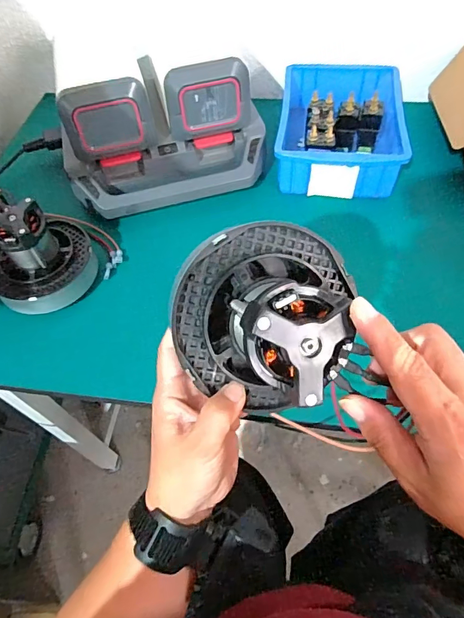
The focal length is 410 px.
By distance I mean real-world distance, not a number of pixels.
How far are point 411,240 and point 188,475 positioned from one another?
17.21 inches

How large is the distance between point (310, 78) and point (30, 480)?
102.8 cm

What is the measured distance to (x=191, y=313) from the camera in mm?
266

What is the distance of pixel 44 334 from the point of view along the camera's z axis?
604 mm

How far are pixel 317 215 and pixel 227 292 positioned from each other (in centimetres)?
35.9

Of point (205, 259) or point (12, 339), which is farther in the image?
point (12, 339)

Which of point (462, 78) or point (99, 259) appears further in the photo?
point (462, 78)

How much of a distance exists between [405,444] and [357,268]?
34.6cm

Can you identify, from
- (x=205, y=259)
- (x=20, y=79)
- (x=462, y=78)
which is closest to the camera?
(x=205, y=259)

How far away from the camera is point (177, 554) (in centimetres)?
27.0

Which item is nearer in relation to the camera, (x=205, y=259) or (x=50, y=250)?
(x=205, y=259)

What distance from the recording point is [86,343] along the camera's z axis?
0.65 m

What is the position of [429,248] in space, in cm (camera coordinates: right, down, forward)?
(25.8, -7.9, 53.6)

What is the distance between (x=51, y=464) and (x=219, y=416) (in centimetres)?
95.7

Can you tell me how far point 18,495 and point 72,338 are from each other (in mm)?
529

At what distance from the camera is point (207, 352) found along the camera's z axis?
10.83 inches

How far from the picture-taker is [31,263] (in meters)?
0.48

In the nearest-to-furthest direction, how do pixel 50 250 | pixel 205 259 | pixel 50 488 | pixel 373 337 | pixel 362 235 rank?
1. pixel 373 337
2. pixel 205 259
3. pixel 50 250
4. pixel 362 235
5. pixel 50 488

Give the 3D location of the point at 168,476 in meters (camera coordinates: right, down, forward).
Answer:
(-0.042, 0.111, 0.271)

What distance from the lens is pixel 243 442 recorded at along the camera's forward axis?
3.794 ft

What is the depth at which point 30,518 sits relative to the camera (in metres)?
0.96

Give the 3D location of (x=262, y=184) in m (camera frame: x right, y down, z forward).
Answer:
(0.046, -0.191, 0.627)

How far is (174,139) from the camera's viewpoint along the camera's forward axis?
0.57m
